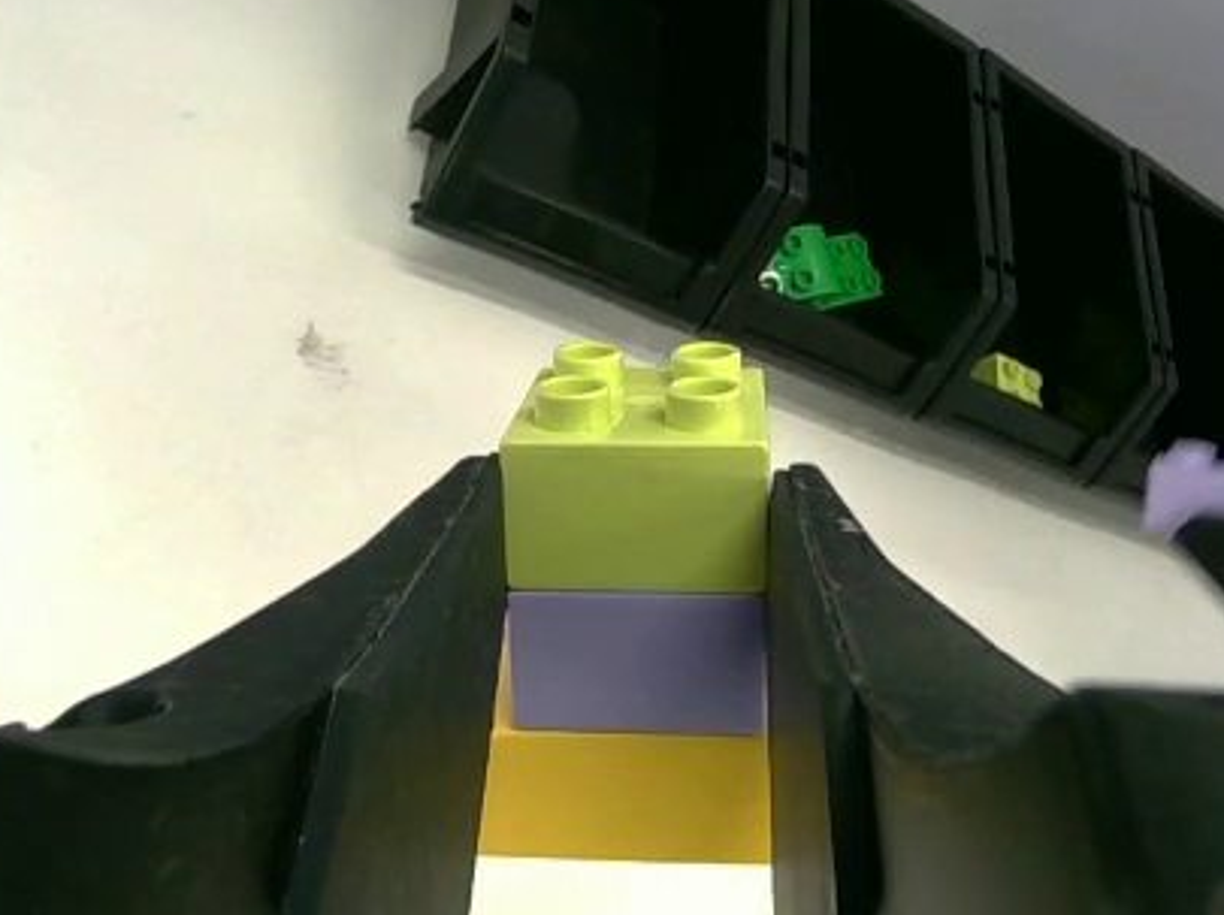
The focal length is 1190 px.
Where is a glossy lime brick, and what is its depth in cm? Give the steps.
Location: (636, 466)
Endpoints: (503, 466), (769, 466)
Apparent size = 769 - 503 = 266 px
Real size ≈ 3.0 cm
Distance from the camera = focal length * real size / apparent size = 1190 * 3.0 / 266 = 13.4 cm
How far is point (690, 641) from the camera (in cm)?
13.9
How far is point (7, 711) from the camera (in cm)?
29.9
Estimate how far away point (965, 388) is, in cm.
51.7
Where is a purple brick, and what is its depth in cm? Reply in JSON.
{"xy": [602, 656], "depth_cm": 14.0}
